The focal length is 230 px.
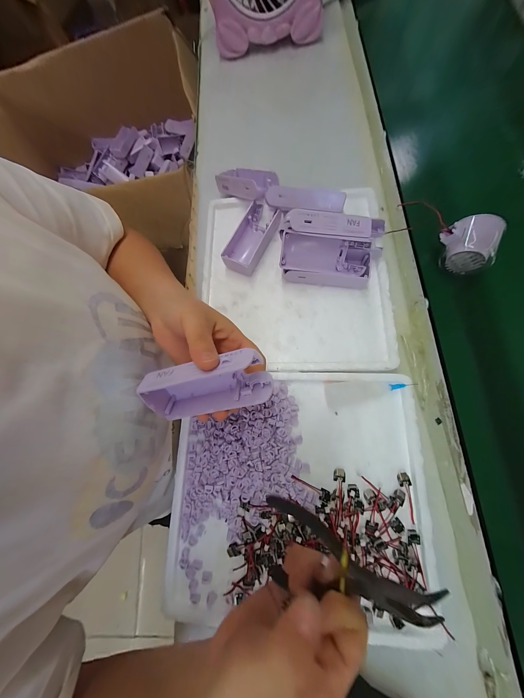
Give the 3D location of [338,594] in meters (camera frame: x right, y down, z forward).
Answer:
(0.053, 0.170, 0.156)

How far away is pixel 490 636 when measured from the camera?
0.22 meters

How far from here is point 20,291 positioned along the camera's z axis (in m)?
0.16

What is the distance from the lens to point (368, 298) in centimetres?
30.2

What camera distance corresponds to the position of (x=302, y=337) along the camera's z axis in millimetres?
299

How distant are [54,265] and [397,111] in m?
1.46

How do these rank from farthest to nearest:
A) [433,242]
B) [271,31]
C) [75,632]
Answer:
[271,31] > [433,242] > [75,632]

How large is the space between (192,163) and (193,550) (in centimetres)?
59.1

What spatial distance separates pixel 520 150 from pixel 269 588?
2.157ft

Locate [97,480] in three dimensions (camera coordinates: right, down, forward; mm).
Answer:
(-125, 101, 172)

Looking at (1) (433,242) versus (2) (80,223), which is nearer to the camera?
(2) (80,223)

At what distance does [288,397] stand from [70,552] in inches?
8.82

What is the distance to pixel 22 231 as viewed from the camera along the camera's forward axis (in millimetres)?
178

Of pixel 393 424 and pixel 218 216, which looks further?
pixel 218 216

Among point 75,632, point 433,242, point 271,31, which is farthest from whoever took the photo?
point 271,31

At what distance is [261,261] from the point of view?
1.084 feet

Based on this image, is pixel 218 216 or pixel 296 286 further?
pixel 218 216

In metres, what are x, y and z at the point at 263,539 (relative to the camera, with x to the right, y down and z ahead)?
(0.002, 0.203, 0.240)

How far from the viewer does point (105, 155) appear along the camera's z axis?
27.96 inches

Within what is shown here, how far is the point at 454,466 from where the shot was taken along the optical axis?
260 mm

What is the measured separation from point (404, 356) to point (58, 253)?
38.8 cm

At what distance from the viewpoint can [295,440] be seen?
0.26 metres

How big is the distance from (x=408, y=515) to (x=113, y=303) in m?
0.36
